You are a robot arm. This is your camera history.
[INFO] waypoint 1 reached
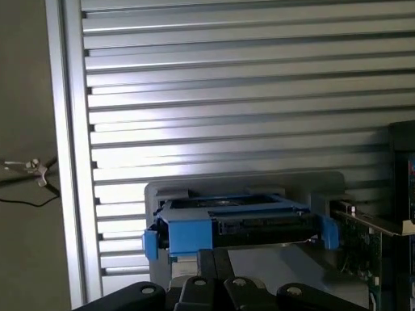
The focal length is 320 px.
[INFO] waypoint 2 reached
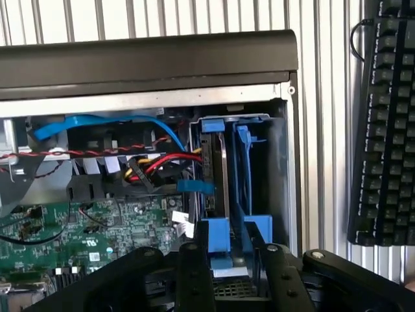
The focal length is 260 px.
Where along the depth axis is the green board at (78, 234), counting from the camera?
approximately 33.5 cm
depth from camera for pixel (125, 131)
approximately 23.8 cm
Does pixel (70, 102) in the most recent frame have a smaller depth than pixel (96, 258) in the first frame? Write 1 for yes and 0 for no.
1
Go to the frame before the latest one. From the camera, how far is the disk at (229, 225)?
approximately 19.3 cm
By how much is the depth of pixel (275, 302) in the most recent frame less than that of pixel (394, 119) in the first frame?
29.0 cm
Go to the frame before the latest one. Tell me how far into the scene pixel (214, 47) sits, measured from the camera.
approximately 34.6 cm
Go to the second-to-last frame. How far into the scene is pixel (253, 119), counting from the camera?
approximately 35.0 cm
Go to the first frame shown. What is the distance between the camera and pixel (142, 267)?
approximately 34.4 cm
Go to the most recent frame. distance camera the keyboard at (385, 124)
approximately 31.6 cm
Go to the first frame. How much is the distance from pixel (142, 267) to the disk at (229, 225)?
approximately 19.2 cm
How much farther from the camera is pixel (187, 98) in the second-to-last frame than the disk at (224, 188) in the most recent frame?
14.7 cm
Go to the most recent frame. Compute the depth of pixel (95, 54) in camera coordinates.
approximately 16.7 cm
